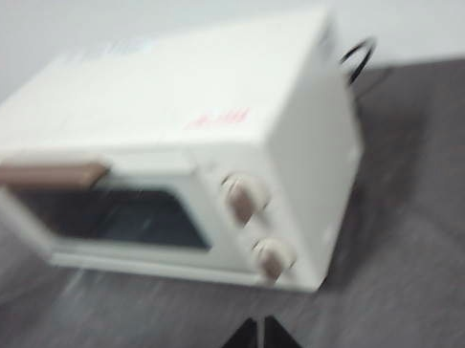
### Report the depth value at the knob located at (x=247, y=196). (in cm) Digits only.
31

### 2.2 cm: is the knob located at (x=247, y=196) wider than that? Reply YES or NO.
YES

